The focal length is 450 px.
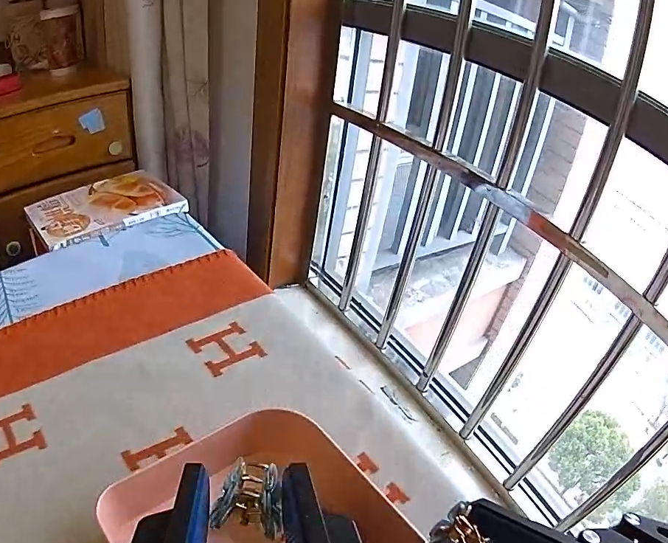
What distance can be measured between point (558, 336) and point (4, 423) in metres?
0.616

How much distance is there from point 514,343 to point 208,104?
72.6cm

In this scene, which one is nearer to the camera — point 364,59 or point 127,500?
point 127,500

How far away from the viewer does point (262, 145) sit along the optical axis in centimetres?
81.0

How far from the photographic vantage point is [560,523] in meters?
0.566

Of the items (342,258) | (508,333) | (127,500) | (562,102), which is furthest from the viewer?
(342,258)

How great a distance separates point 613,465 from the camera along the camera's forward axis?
50.0 centimetres

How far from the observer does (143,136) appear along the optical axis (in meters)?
0.867

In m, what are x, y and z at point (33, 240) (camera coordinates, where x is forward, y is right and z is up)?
(0.644, -0.494, 0.073)

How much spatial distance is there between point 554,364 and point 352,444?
0.406m

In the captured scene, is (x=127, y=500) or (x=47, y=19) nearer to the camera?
(x=127, y=500)

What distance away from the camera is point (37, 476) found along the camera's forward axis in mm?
217

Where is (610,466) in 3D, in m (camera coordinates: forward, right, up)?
(0.505, 0.400, -0.235)

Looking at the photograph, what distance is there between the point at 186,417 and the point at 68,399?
89 millimetres

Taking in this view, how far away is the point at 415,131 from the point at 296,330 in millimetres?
439

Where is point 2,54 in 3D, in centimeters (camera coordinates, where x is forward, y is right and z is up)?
(93.5, -86.7, 68.6)

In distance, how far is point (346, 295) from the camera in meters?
0.909

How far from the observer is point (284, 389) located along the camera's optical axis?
0.314m

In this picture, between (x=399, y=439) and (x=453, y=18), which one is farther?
(x=453, y=18)

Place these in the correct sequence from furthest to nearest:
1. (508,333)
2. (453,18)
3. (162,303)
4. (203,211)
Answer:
(203,211) > (508,333) > (453,18) > (162,303)

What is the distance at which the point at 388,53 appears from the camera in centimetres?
64.3

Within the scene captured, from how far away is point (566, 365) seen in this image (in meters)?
0.550

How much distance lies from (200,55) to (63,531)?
2.814ft
